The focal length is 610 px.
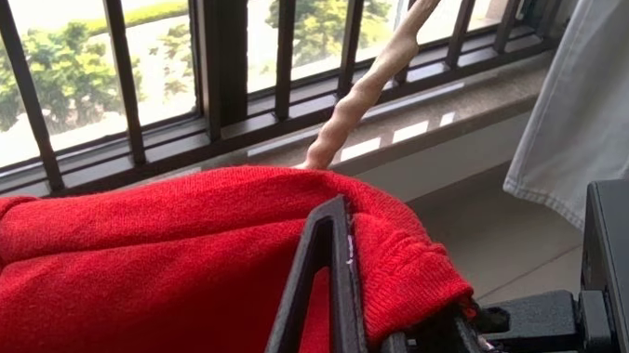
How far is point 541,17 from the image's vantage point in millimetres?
1416

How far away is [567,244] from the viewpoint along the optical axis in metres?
1.394

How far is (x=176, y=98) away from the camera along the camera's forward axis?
3.377 ft

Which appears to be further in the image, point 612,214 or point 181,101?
point 181,101

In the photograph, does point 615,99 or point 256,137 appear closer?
point 615,99

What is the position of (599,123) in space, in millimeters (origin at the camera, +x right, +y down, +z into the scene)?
(363, -67, 784)

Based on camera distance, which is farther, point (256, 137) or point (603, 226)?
point (256, 137)

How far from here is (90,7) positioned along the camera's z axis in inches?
32.90

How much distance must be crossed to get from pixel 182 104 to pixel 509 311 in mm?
914

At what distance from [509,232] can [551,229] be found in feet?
0.363

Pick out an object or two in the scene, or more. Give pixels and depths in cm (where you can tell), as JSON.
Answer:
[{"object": "hanger", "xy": [396, 39]}, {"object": "pale grey-green garment", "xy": [621, 58], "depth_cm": 74.4}]

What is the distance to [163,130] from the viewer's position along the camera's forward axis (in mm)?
1018

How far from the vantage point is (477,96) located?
1.326 m

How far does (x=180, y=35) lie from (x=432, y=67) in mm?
532

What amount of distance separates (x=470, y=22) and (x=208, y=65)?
667 mm

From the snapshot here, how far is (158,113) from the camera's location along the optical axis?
3.365 feet

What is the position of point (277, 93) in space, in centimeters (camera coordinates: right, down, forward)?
(-6.2, -14.0, 105.0)

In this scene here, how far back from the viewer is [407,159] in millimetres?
1230
